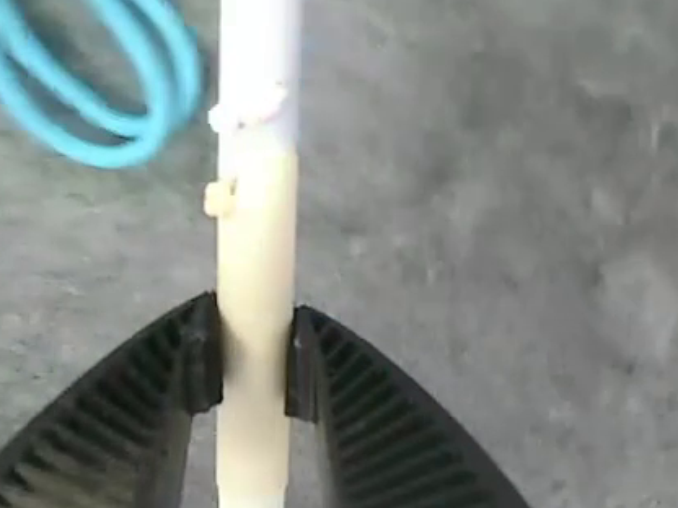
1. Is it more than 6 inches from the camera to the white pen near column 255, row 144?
No.
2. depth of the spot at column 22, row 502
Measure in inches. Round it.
3
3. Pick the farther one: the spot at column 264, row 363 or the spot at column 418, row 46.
spot at column 418, row 46
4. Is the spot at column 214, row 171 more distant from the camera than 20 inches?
No.
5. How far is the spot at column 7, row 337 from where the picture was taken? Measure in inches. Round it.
8
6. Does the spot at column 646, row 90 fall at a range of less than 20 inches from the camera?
Yes.
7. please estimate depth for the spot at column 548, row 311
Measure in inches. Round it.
9
